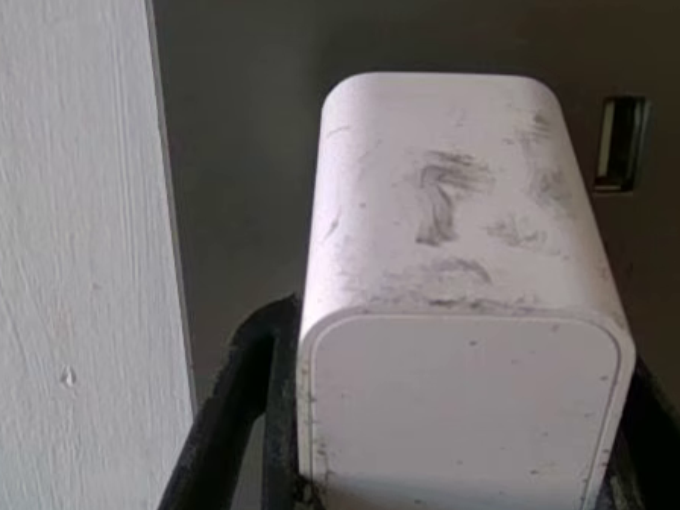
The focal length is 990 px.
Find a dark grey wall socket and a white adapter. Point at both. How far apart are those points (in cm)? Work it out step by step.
Dark grey wall socket: pixel (668, 15), depth ≈ 12.1 cm
White adapter: pixel (466, 337), depth ≈ 8.9 cm
Gap in the image plane ≈ 5.0 cm
Depth gap = 12.1 − 8.9 = 3.2 cm
Total distance = √(gap in the image plane² + depth gap²) = √(5.0² + 3.2²) = 5.9 cm
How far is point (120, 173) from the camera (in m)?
0.138
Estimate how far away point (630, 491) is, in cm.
9.6
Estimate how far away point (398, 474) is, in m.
0.100
